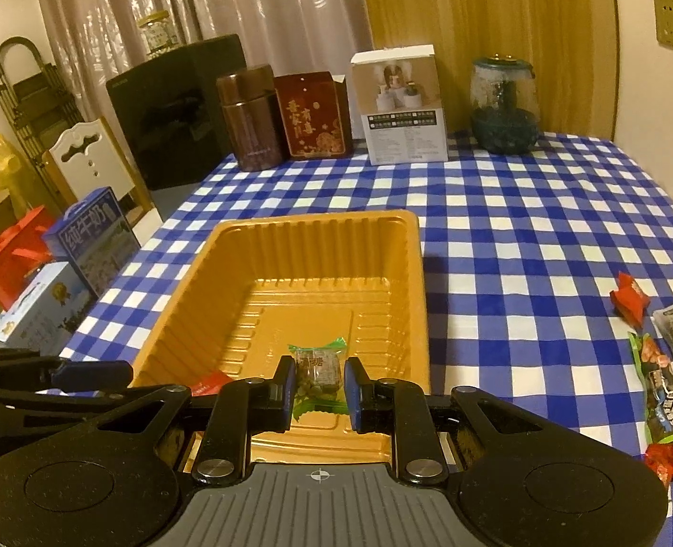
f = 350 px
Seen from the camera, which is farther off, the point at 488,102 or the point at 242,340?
point at 488,102

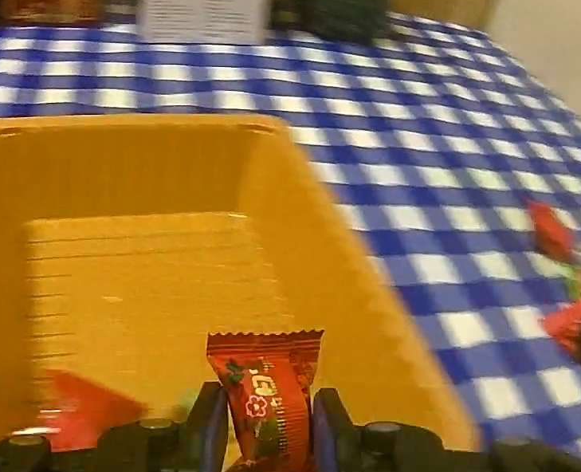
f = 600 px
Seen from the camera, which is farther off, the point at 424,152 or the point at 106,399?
point at 424,152

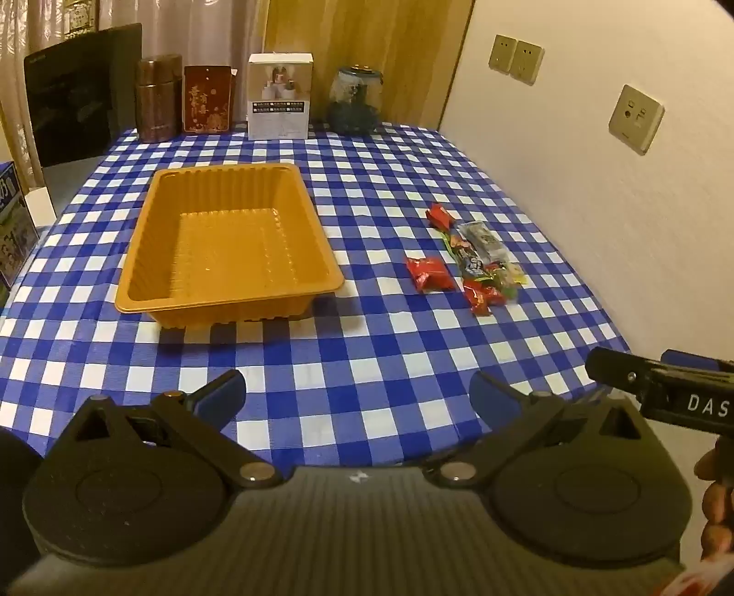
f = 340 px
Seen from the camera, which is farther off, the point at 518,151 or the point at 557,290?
point at 518,151

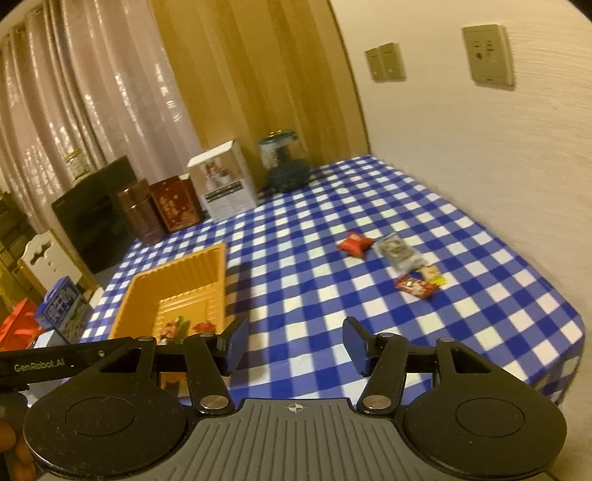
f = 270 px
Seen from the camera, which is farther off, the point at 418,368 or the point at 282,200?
point at 282,200

